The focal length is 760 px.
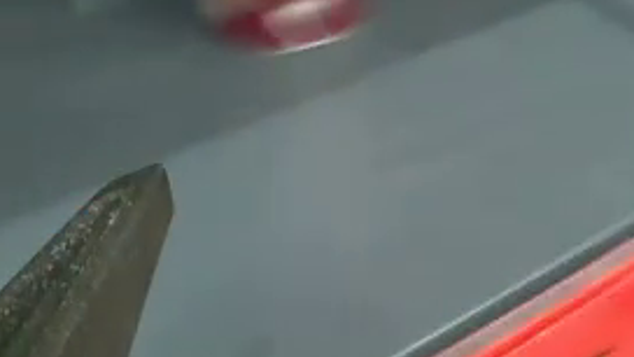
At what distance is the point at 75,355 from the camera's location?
9.5cm

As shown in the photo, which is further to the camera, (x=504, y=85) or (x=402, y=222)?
(x=504, y=85)

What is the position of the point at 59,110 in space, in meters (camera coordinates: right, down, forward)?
(-0.100, -0.026, 0.316)

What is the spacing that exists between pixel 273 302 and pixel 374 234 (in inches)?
1.61

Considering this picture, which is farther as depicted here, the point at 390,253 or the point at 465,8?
the point at 465,8

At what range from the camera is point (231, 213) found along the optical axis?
264mm

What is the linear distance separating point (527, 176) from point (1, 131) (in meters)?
0.200

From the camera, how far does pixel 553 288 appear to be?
0.229 meters

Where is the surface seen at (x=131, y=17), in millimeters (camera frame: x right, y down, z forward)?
(-82, -72, 363)

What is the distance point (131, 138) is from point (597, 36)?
0.197 m

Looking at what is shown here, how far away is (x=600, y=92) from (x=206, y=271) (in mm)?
168

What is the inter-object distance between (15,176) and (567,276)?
19.8 cm

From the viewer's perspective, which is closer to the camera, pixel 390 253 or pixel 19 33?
pixel 390 253

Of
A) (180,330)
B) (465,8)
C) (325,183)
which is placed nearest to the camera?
(180,330)

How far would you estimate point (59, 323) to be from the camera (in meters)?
0.094

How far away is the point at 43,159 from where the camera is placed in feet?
0.967

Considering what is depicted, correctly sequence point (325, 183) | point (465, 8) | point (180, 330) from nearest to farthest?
point (180, 330), point (325, 183), point (465, 8)

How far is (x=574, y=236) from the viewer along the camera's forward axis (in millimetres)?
241

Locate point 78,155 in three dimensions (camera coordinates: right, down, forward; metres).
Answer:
(-0.087, -0.008, 0.295)

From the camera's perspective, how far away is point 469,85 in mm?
305

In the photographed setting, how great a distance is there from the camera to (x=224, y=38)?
0.344 meters

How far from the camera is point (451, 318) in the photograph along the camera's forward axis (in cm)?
22.3

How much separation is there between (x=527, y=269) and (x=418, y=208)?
44 millimetres
